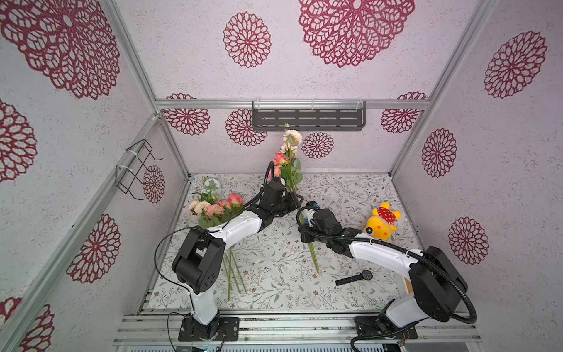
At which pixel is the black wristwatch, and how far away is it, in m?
(366, 275), 0.873 m
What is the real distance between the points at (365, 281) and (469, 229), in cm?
41.5
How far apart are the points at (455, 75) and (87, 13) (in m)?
1.252
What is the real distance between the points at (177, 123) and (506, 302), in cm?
139.5
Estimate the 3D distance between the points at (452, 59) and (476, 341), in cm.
100.4
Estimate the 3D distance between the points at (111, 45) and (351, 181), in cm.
115.1
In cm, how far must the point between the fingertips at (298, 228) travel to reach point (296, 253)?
12.5
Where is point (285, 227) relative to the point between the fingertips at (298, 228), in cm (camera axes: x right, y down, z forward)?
-4.9, 1.6, 13.9
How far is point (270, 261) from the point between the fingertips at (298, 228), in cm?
18.6
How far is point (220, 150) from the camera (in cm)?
115.8
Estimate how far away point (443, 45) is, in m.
0.796
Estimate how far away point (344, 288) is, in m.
0.847
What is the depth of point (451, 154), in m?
0.872
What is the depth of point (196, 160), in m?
1.203
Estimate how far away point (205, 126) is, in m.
1.045
